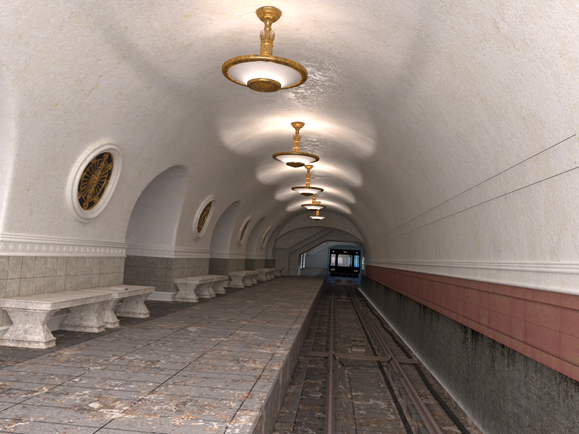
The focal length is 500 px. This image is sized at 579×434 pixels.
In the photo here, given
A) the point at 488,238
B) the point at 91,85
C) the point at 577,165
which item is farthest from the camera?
the point at 488,238

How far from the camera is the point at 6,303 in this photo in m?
5.47

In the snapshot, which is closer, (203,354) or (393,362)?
(203,354)

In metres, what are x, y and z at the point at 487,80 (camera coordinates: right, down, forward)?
(1.88, -1.30, 4.77)

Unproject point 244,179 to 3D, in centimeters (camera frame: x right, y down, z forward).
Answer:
(-131, -108, 1457)

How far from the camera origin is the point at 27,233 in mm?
5958

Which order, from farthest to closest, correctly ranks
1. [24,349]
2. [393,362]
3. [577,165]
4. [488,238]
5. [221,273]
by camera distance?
[221,273] → [393,362] → [488,238] → [24,349] → [577,165]

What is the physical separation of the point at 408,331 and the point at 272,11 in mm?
9770

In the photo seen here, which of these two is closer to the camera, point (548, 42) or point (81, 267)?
point (548, 42)

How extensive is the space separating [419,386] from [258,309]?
3592 mm

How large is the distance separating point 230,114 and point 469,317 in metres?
5.44

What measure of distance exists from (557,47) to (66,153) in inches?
216

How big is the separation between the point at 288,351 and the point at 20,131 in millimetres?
3914

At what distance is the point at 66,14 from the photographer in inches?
189

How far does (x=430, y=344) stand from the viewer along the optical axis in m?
10.3

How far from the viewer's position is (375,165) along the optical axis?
11.9 metres

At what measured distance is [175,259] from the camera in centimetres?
1151

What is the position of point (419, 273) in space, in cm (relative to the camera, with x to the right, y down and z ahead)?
(296, 128, 1144)

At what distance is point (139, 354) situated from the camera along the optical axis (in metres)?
5.43

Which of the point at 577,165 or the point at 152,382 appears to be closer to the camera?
the point at 577,165

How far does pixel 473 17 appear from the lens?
424cm

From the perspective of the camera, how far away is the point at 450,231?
8.29 m

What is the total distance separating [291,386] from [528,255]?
483 cm
